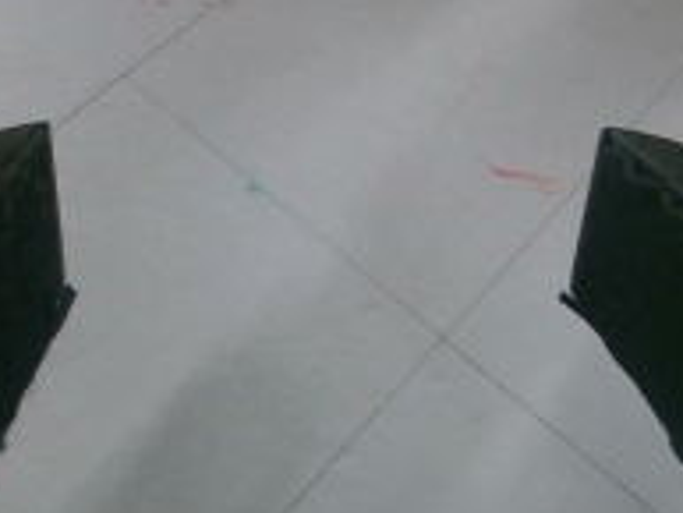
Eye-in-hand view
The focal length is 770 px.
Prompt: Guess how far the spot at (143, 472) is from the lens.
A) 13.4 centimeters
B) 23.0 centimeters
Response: A) 13.4 centimeters

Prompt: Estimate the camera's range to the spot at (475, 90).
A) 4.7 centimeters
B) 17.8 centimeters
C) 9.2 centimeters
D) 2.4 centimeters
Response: B) 17.8 centimeters

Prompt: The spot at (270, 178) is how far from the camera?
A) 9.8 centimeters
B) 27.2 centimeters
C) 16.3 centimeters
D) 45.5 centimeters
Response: C) 16.3 centimeters

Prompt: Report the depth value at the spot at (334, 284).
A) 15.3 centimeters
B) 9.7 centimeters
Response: A) 15.3 centimeters

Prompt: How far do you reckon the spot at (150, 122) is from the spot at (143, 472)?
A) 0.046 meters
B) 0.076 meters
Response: B) 0.076 meters

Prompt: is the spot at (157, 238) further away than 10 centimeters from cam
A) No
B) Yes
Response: B) Yes

